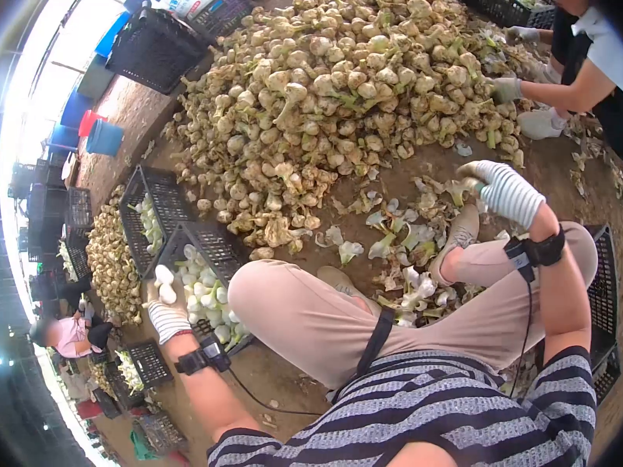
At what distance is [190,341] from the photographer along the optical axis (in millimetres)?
356

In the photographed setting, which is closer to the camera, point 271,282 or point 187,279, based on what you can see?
point 271,282

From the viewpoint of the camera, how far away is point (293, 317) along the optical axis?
0.345 m

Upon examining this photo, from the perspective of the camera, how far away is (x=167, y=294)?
0.406 meters

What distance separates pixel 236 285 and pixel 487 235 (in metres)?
0.715

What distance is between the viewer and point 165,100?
0.977 metres

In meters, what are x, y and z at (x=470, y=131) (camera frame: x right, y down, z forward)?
(0.498, -0.320, 0.578)

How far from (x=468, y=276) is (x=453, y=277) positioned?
0.050 meters

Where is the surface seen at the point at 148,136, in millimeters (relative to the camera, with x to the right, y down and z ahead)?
(-956, -572, 1071)

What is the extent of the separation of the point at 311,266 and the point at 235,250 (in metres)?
0.305

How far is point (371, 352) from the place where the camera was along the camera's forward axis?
0.379m

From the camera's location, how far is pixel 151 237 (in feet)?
3.042

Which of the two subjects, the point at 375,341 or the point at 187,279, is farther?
the point at 187,279

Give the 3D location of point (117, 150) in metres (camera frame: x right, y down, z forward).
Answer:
(-1.389, -0.596, 1.205)

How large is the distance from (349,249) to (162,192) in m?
0.827

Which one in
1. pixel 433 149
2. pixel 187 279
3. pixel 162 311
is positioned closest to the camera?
pixel 162 311

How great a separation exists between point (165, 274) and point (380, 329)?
44.5cm

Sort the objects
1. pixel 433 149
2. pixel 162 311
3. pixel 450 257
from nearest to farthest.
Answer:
pixel 162 311
pixel 450 257
pixel 433 149

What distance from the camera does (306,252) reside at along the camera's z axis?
77.8 cm

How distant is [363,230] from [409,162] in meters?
0.257

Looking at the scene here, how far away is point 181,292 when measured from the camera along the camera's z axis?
0.440m

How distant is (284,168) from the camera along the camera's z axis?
0.647 metres
